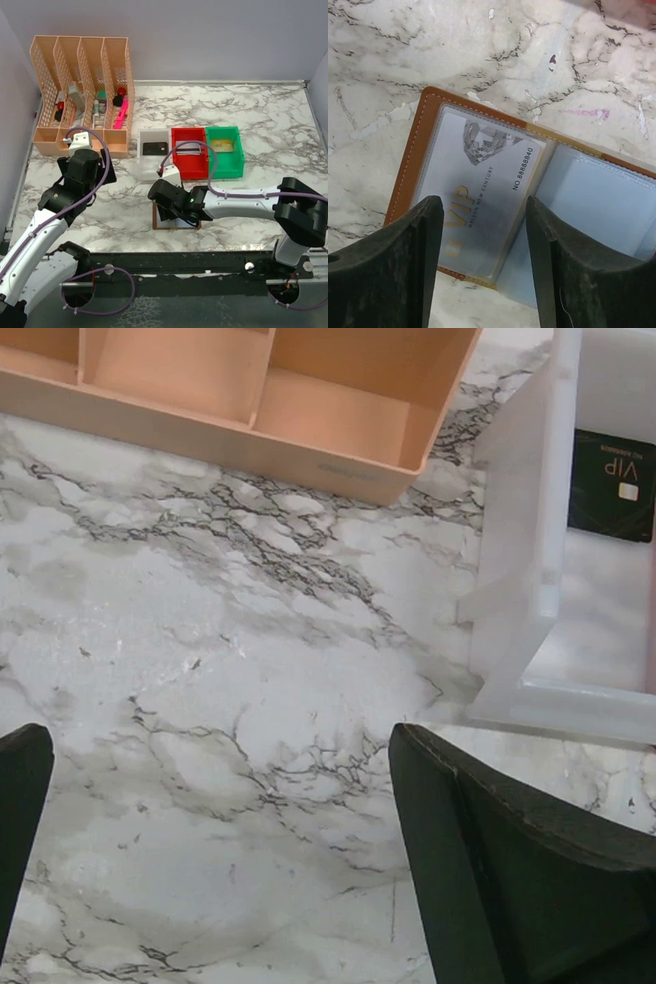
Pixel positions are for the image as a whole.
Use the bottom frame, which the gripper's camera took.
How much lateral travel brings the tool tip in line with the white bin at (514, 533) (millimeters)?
126 mm right to line up with the white bin at (514, 533).
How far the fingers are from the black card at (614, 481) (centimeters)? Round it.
Around 30 cm, I'd say.
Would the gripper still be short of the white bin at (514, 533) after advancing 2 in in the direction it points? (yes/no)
Yes.
